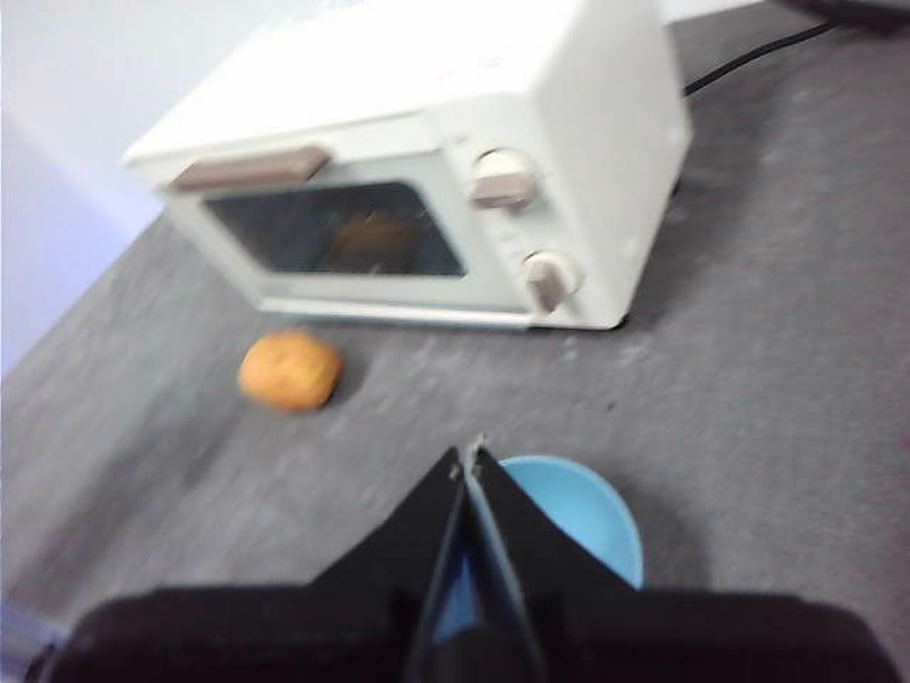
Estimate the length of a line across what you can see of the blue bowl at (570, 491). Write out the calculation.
Real size ≈ 7.9 cm
Edge pixels: (525, 455), (641, 555)
Size in the image = sqrt((641 - 525)^2 + (555 - 455)^2) = 153 px
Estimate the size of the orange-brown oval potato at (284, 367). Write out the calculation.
Real size ≈ 7.6 cm
Edge pixels: (247, 353), (333, 387)
Size in the image = sqrt((333 - 247)^2 + (387 - 353)^2) = 92 px
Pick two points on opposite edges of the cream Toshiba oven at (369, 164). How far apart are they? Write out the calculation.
Real size ≈ 41.5 cm
Edge pixels: (128, 164), (680, 164)
Size in the image = 680 - 128 = 552 px
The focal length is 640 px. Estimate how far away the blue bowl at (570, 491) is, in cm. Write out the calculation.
Depth = focal length * real size / size in the image = 640 * 7.9 / 153 = 33.0 cm
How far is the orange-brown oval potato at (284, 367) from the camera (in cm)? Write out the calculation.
Depth = focal length * real size / size in the image = 640 * 7.6 / 92 = 52.9 cm
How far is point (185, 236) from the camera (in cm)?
85.3
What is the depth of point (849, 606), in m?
0.29
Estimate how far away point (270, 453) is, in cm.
51.1
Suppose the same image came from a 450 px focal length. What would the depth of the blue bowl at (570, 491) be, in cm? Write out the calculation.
Depth = focal length * real size / size in the image = 450 * 7.9 / 153 = 23.2 cm
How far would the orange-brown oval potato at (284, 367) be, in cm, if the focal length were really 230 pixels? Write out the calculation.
Depth = focal length * real size / size in the image = 230 * 7.6 / 92 = 19.0 cm
